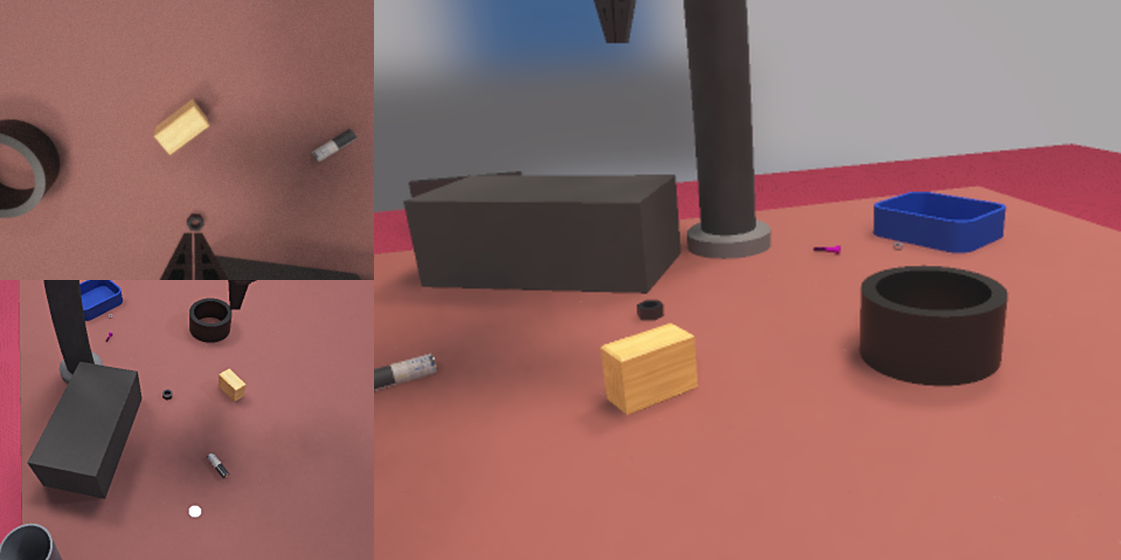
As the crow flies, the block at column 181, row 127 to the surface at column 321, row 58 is 17.0 cm.
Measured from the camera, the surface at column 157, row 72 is 36.2 cm away.
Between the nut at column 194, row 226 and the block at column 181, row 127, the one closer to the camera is the block.
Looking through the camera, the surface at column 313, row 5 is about 34.6 cm away.
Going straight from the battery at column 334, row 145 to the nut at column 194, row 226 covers 19.2 cm.
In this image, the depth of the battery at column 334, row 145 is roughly 38.1 cm.
